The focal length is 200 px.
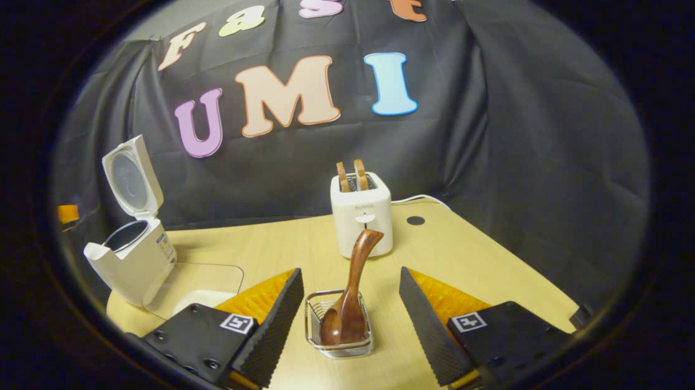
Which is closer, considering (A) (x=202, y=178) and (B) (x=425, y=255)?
(B) (x=425, y=255)

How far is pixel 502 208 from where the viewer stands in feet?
1.055

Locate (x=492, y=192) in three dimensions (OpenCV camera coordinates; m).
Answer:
(0.313, -0.005, 0.345)

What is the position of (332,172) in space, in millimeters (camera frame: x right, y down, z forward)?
(-25, -43, 332)

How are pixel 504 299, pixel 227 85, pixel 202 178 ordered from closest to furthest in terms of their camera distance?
1. pixel 504 299
2. pixel 227 85
3. pixel 202 178

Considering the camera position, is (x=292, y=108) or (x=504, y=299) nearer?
(x=504, y=299)

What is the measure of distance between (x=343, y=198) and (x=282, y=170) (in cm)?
18.4

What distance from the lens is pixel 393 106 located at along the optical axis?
0.977 feet

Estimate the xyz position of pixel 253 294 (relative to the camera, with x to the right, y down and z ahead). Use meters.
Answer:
(-0.056, 0.066, 0.093)

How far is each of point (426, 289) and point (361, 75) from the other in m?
0.341

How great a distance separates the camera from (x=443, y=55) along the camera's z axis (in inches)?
10.38

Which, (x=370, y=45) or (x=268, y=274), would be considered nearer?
(x=268, y=274)

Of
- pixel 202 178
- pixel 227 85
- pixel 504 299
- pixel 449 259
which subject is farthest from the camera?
pixel 202 178

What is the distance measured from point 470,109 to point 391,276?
0.372m

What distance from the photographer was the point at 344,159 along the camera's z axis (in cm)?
32.4

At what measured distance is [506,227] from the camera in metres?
0.314

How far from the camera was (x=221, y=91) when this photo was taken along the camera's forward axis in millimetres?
256

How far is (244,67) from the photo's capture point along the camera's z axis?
24.3 centimetres

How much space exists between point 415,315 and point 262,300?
0.290 ft

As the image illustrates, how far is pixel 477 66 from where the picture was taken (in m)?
0.266

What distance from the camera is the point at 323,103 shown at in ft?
0.944

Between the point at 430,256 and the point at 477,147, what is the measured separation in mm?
297

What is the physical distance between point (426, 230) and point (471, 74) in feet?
1.226
